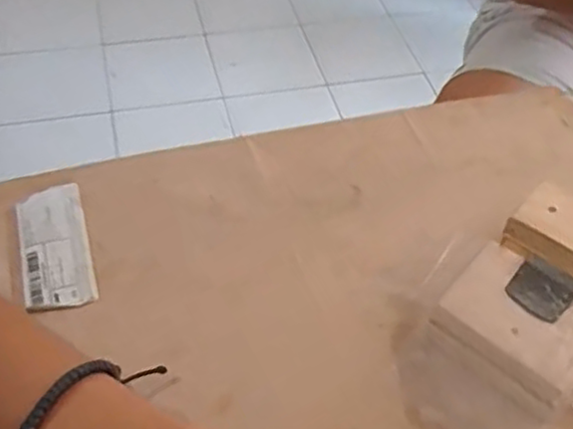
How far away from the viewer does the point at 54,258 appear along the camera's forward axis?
1.368 ft

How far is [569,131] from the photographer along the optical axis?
0.50 meters

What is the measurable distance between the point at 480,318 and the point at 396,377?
0.182 feet

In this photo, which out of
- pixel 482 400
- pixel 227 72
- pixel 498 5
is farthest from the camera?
pixel 227 72

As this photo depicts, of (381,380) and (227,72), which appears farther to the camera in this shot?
(227,72)

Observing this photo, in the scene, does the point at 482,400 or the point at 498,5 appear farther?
the point at 498,5

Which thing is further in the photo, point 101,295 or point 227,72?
point 227,72

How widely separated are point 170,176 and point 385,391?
7.96 inches

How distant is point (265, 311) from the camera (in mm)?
393

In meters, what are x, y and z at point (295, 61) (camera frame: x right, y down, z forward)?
(0.028, -0.465, 2.064)

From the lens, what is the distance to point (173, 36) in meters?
2.05

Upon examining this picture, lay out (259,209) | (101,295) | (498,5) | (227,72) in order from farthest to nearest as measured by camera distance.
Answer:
(227,72) > (498,5) > (259,209) > (101,295)

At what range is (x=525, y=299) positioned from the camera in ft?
1.17

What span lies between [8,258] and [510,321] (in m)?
0.30

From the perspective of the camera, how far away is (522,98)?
52.0cm

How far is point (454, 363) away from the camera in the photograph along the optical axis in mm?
361

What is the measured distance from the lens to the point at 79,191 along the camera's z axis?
455 millimetres

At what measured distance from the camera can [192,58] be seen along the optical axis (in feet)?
6.62

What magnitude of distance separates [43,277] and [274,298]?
137 millimetres

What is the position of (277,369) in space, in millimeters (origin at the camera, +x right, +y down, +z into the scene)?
(-5, 84, 370)

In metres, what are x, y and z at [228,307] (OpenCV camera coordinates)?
(-0.033, 0.054, 0.396)

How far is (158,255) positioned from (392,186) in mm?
156

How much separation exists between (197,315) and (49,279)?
0.09 m
